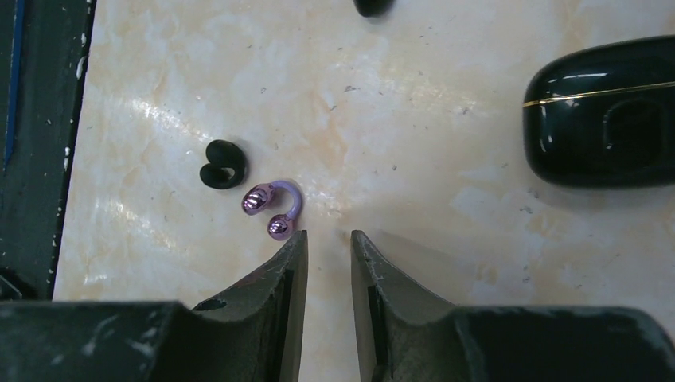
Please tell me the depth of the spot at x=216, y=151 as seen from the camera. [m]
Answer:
0.172 m.
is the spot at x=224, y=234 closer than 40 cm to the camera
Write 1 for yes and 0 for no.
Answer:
1
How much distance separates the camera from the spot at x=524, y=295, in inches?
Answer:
I'd estimate 5.4 in.
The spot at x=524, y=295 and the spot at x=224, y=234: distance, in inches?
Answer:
Roughly 5.9 in.
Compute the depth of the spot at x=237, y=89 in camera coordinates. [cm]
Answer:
17.7 cm, roughly.
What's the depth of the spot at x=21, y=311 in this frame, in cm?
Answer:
About 3.4 cm.
